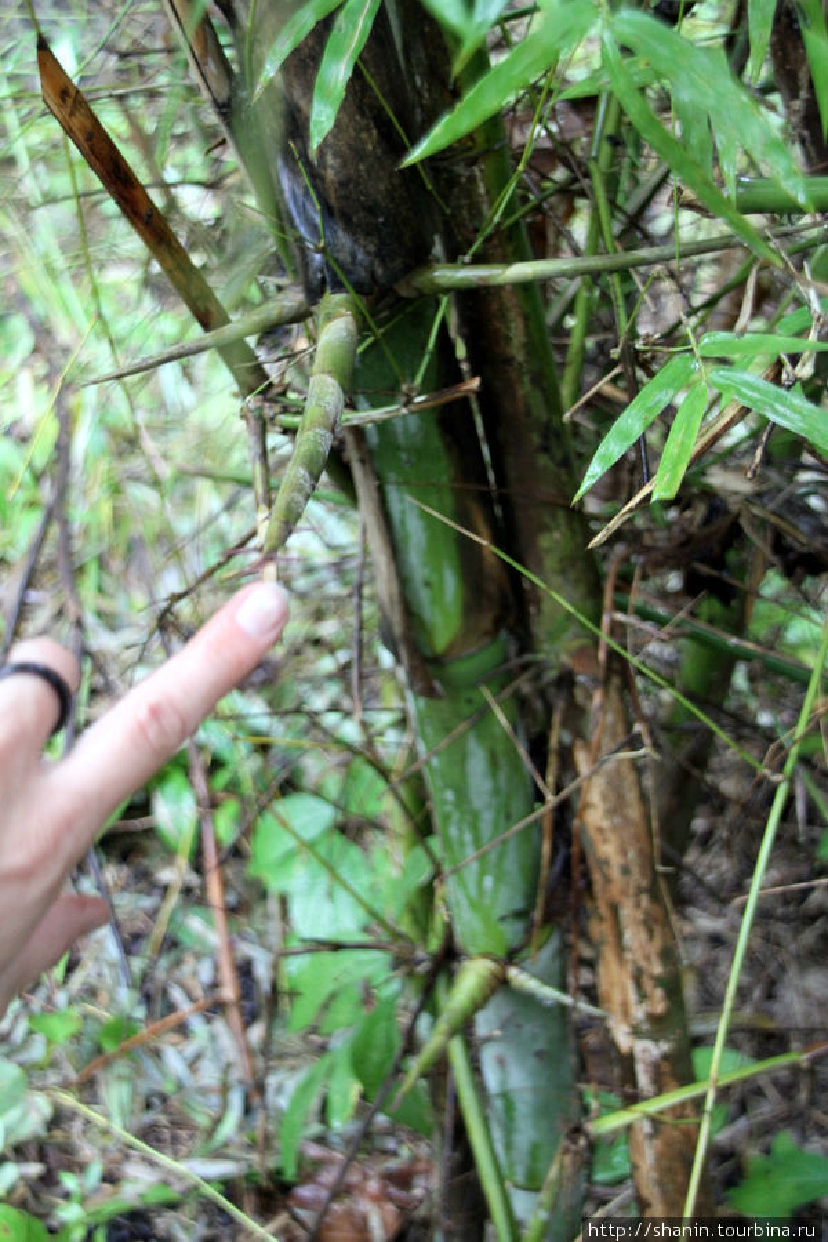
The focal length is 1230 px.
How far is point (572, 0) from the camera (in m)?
0.30
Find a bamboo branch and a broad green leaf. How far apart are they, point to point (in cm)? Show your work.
Bamboo branch: pixel (316, 416), depth ≈ 33.0 cm
Broad green leaf: pixel (676, 151), depth ≈ 31.2 cm
Difference in the image plane ≈ 11.3 cm
Depth difference = 33.0 − 31.2 = 1.8 cm
Straight-line distance = √(difference in the image plane² + depth difference²) = √(11.3² + 1.8²) = 11.4 cm
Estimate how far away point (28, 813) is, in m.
0.37
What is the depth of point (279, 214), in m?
0.43
